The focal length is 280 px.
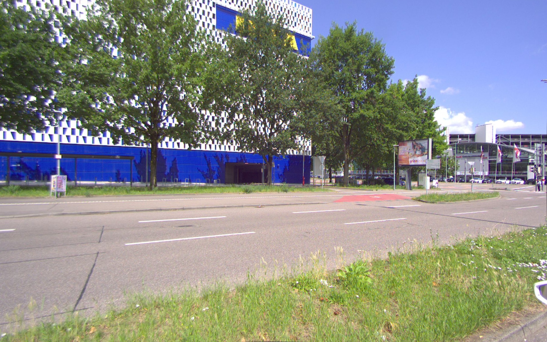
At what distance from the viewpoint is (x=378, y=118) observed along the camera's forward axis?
3274 cm

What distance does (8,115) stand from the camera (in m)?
18.4

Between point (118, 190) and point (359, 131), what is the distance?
1030 inches

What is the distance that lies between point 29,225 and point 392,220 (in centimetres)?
1094

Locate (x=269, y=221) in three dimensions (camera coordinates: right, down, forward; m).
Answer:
(-0.20, 1.46, 8.80)

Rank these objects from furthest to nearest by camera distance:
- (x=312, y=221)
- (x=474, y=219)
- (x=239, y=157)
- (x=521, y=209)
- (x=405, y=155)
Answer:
(x=239, y=157) → (x=405, y=155) → (x=521, y=209) → (x=474, y=219) → (x=312, y=221)

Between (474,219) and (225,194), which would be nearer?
(474,219)

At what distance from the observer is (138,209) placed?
12130 mm

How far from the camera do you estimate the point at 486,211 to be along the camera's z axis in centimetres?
1205

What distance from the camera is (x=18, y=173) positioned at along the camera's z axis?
2772 centimetres

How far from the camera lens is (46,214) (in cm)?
1060

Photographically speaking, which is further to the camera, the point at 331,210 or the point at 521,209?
the point at 521,209

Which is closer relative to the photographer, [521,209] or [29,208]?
[29,208]

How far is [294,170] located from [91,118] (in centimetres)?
3222

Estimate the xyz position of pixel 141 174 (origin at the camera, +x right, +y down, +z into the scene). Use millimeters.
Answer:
(-16234, 181, 33904)

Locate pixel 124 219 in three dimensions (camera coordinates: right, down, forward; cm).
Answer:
(-487, 145, 902)

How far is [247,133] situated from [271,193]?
9732mm

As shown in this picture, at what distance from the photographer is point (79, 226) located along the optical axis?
7.70 metres

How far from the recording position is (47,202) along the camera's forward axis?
506 inches

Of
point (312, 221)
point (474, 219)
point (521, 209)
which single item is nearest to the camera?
point (312, 221)

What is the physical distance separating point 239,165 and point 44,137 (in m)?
26.9

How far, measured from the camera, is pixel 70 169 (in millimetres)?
30080

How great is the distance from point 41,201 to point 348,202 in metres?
15.4
